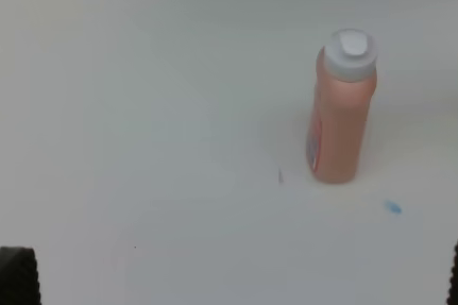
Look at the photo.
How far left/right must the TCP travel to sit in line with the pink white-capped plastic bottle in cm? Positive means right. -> 6.4
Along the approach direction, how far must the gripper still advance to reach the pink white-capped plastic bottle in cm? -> 22.7
